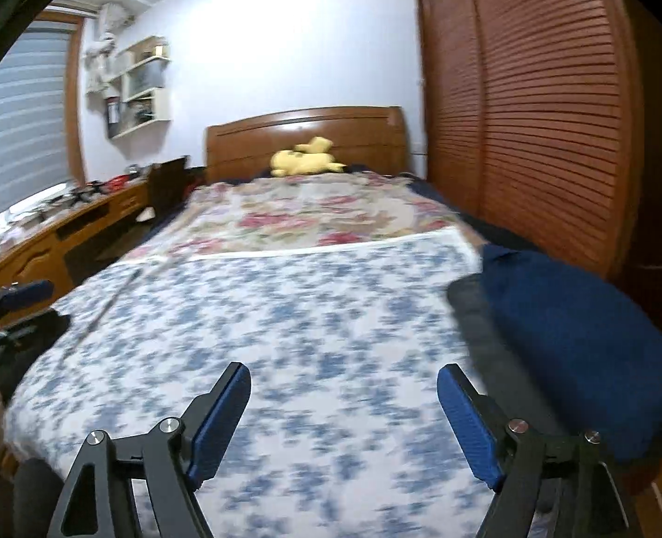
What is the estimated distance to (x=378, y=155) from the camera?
2.002 m

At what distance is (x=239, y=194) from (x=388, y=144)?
108.8 centimetres

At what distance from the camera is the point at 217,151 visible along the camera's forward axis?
6.449 ft

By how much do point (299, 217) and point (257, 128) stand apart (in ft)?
4.102

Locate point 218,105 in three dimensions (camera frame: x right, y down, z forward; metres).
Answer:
(-0.848, -1.234, 1.870)

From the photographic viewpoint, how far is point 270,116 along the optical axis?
6.312ft

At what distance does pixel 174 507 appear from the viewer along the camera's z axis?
0.153 feet

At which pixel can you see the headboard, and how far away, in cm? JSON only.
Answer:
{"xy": [309, 132], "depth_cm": 195.3}

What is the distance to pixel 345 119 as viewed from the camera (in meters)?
1.930

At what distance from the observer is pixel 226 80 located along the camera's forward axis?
1.786m

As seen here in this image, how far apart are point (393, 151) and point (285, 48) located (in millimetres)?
1131

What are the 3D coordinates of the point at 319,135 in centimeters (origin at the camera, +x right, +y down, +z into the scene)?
(-8.7, -94.7, 196.0)

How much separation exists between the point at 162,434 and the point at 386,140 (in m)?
2.183

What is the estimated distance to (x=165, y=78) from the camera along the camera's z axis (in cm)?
170.4

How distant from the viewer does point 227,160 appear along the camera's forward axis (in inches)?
78.03
